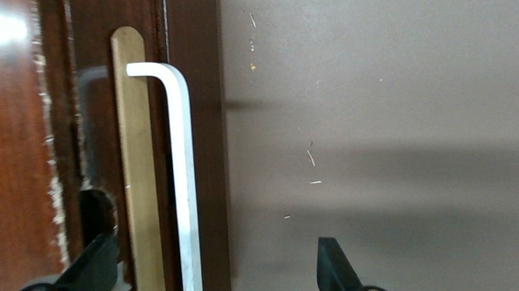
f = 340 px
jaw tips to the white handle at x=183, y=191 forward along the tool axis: 0.028m
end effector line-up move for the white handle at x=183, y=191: 0.021m to the left, 0.018m up
